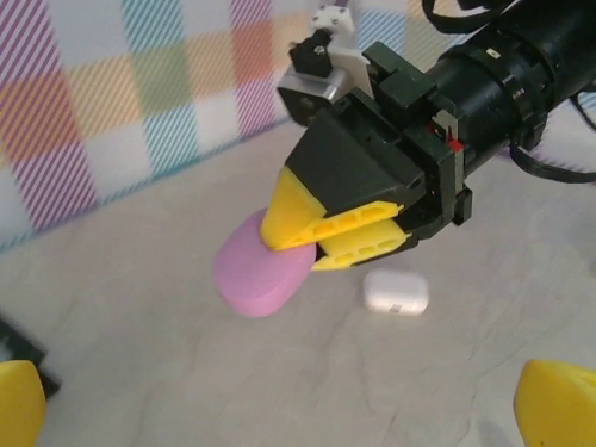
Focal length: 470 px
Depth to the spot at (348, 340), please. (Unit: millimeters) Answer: 414mm
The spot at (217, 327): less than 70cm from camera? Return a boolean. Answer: True
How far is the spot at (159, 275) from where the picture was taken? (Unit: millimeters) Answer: 476mm
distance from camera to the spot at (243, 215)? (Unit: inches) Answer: 22.5in
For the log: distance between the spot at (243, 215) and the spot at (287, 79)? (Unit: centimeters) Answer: 30.5cm
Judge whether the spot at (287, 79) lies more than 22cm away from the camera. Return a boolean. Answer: True
